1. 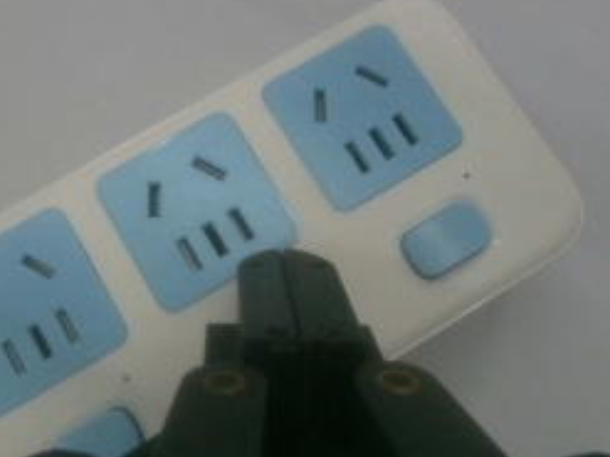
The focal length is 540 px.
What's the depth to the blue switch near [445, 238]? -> 11 cm, roughly.
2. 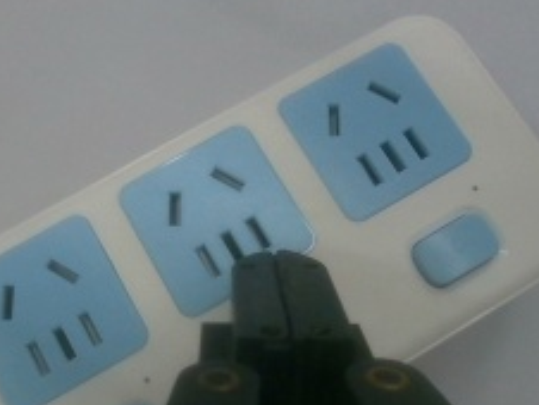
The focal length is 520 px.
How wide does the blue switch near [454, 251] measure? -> Somewhere near 1 cm.
